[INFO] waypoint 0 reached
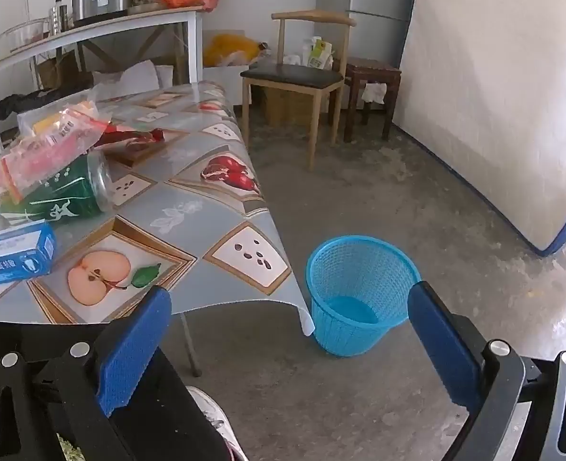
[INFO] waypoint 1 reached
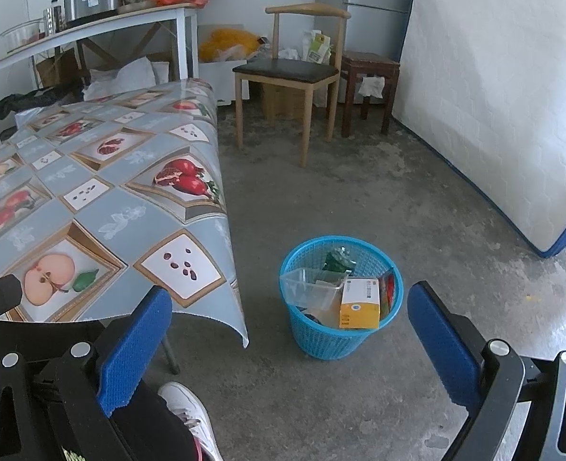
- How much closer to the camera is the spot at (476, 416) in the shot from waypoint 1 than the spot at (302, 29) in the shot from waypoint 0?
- 2.060 m
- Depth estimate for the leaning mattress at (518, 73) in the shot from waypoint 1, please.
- 0.846 m
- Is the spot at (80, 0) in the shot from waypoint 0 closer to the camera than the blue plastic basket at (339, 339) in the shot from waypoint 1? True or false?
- false
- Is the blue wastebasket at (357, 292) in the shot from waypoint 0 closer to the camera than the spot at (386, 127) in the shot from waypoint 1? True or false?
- true
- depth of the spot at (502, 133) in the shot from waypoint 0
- 1.068 m
